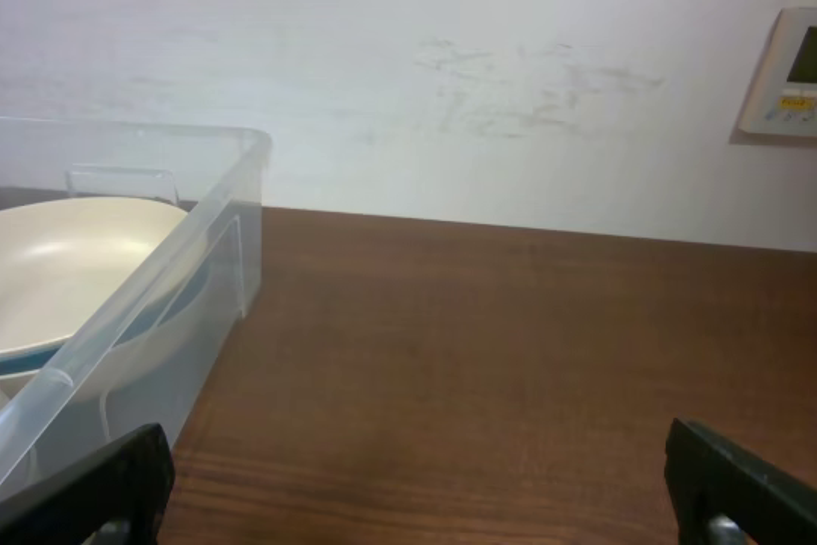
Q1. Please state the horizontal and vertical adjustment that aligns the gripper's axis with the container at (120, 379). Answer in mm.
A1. Left 127 millimeters and down 61 millimeters.

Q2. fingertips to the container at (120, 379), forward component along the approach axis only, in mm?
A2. 103 millimeters.

